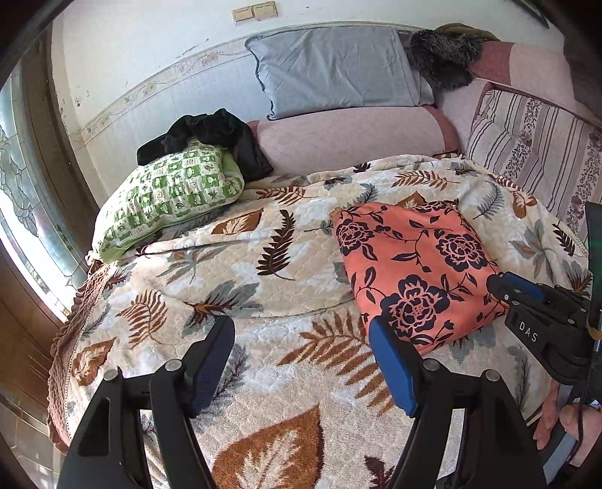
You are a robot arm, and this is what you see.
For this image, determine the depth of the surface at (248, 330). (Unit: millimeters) It's 314 mm away.
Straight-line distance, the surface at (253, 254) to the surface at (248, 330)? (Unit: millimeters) I'd say 181 mm.
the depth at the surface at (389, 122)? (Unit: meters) I'd say 0.622 m.
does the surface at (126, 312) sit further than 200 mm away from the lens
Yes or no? Yes.
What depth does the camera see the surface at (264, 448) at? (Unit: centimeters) Roughly 18.6 cm from the viewpoint.
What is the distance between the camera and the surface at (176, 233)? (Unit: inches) The surface at (176, 233) sits about 22.4 in away.
